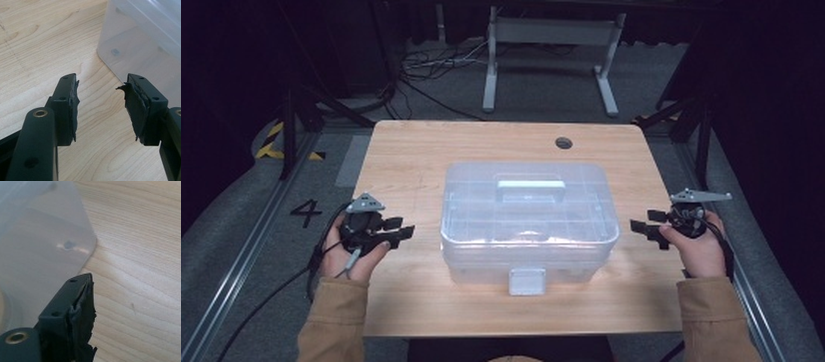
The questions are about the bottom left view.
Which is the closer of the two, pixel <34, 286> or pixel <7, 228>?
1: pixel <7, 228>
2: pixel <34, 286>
1
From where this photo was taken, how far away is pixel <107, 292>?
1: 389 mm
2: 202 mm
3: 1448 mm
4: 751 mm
2
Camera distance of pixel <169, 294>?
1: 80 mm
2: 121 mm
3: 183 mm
3
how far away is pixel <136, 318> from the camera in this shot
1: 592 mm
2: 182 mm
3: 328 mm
2
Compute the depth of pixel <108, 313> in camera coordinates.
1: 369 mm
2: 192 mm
2
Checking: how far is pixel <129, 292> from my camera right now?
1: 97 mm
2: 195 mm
2
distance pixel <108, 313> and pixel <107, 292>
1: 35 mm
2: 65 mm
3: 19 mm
3
